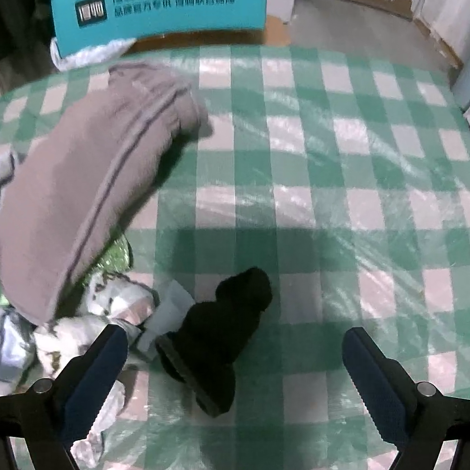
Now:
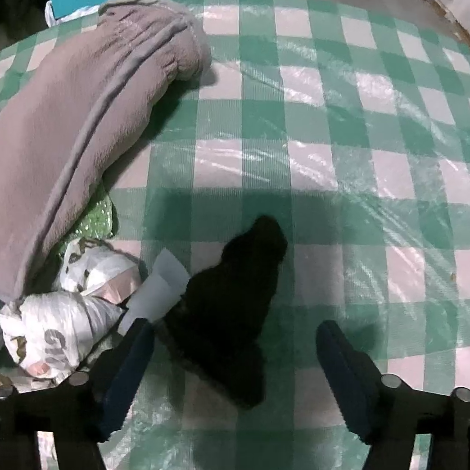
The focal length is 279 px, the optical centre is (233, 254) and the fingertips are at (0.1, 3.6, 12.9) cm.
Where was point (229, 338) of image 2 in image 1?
[227, 350]
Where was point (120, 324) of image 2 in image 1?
[139, 341]
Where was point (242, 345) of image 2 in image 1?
[238, 356]
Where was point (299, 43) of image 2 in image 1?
[283, 93]
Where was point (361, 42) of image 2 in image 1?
[339, 88]
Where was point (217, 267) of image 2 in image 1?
[217, 294]
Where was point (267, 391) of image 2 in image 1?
[260, 394]
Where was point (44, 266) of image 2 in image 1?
[70, 294]
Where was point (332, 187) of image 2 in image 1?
[311, 224]
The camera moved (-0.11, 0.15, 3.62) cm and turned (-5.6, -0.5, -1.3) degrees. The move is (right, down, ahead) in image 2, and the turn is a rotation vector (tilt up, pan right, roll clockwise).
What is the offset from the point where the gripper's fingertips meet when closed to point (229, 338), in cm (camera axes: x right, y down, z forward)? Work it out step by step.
In image 1: (227, 350)
Lens distortion: too large to triangulate
Depth: about 13.5 cm
Right of the camera = (x - centre x) * depth / focal length = (229 - 233) * 13.5 / 279 = -0.2 cm
Down from the camera = (y - centre y) * depth / focal length = (338 - 254) * 13.5 / 279 = 4.1 cm
From the fingertips = (right, down, depth) - fingertips = (-0.2, 4.1, 13.5) - (0.1, 3.6, 12.9) = (-0.3, 0.5, 0.6) cm
Between the fingers? yes
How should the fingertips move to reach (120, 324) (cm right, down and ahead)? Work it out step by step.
In image 1: (139, 341)
Lens distortion: large, but it has little effect on this depth
With the camera's turn undone = (139, 341) rotated by (5.6, 0.5, 1.3) degrees = (142, 310)
Shift in x = 142 - 120 = 22 px
Pixels from centre = 142 - 233 = -91 px
Depth = (focal length * move right - pixels from centre * move ahead) / shift = (279 * (-0.11) - (-91) * 3.62) / 22 = (-30.69 - (-329.42)) / 22 = 298.73 / 22 = 13.6 cm
Right of the camera: about -6.0 cm
Down from the camera: about 3.7 cm
From the fingertips = (right, down, depth) - fingertips = (-6.0, 3.7, 13.6) - (0.1, 3.6, 12.9) = (-6.1, 0.1, 0.7) cm
Between the fingers? no
